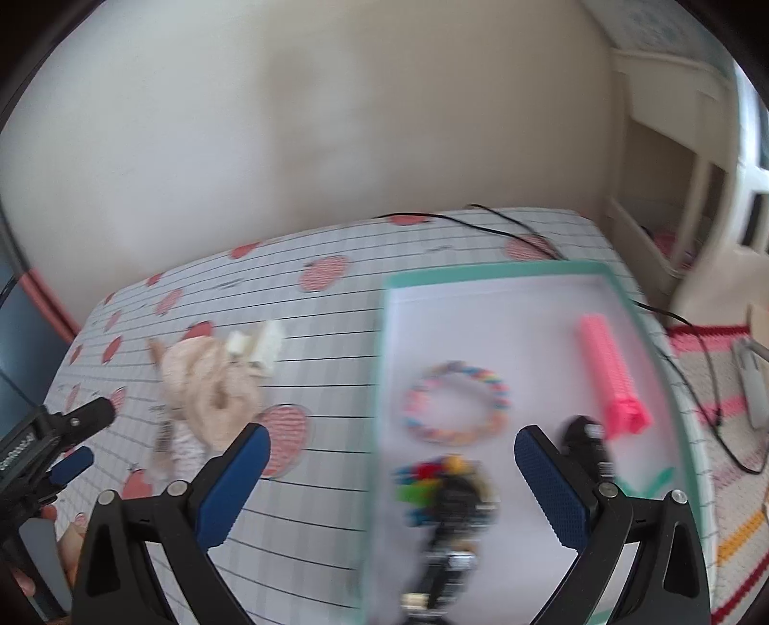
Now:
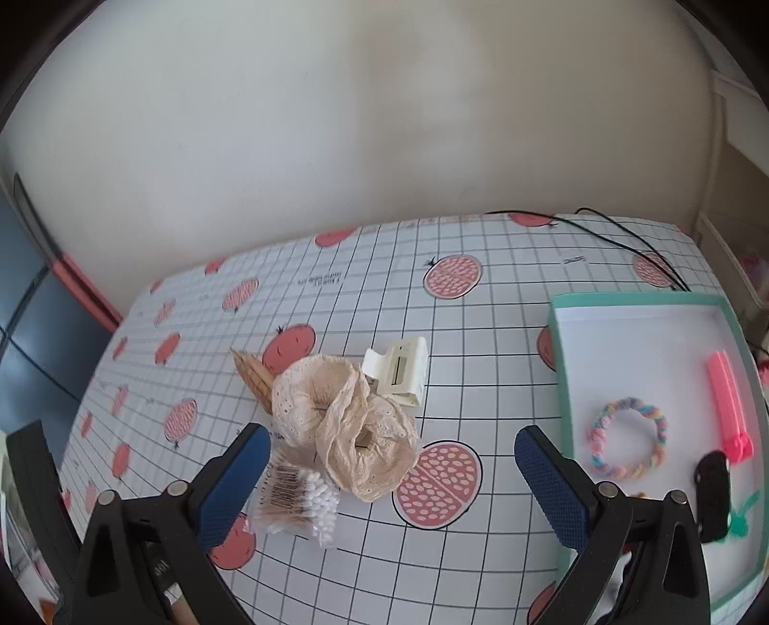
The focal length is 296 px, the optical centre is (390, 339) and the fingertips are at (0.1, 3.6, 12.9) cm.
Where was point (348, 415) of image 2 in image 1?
[207, 378]
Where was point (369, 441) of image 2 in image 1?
[227, 402]
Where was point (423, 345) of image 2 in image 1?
[274, 326]
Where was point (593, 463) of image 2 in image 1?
[406, 424]
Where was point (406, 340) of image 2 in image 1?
[263, 322]
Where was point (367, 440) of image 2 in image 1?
[226, 401]
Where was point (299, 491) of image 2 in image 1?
[170, 438]
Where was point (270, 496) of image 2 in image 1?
[155, 447]
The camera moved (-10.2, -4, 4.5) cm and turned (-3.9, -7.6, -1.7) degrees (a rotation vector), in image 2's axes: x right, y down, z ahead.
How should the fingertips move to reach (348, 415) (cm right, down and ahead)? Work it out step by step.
Match in image 1: (207, 378)
Lens distortion: too large to triangulate
Depth ≈ 19.8 cm
Right of the camera = (x - centre x) · depth / focal length = (348 - 390) · 19.8 / 296 = -2.8 cm
Down from the camera = (y - centre y) · depth / focal length = (415 - 339) · 19.8 / 296 = 5.1 cm
From the fingertips = (right, down, depth) - fingertips = (-2.8, 5.1, 19.8) - (0.1, 3.6, 12.9) = (-2.9, 1.5, 6.9) cm
Between the fingers? no
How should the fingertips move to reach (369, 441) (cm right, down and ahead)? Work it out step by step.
Match in image 1: (227, 402)
Lens distortion: too large to triangulate
Depth ≈ 21.1 cm
Right of the camera ≈ -1.5 cm
Down from the camera ≈ 7.6 cm
From the fingertips = (right, down, depth) - fingertips = (-1.5, 7.6, 21.1) - (0.1, 3.6, 12.9) = (-1.6, 4.0, 8.2) cm
Between the fingers? no
